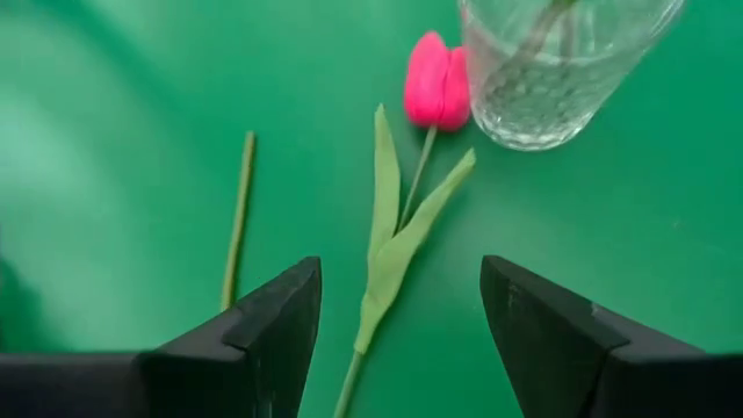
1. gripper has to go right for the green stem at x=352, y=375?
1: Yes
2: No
2
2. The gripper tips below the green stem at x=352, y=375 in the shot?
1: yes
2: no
2
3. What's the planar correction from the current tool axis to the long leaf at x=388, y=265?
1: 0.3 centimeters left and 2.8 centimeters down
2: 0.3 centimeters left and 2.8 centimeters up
1
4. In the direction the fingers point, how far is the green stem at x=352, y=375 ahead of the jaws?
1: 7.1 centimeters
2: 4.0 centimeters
2
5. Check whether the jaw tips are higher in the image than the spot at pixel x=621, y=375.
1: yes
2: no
1
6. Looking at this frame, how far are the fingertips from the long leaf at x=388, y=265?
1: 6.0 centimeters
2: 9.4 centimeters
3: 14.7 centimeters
1
